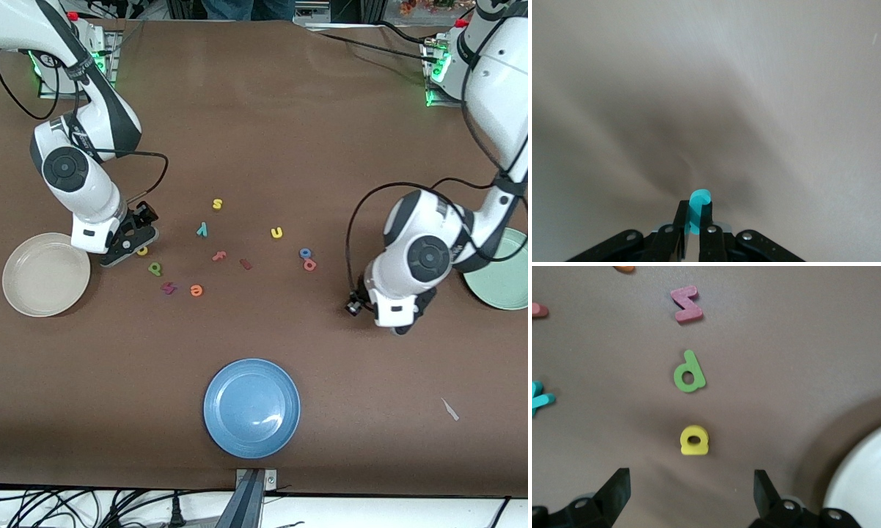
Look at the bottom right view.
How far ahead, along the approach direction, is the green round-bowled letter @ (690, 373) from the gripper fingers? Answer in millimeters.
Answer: 28
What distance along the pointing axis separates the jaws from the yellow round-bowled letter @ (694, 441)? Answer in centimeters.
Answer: 3.0
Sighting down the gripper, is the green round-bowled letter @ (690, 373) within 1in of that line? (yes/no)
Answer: No.
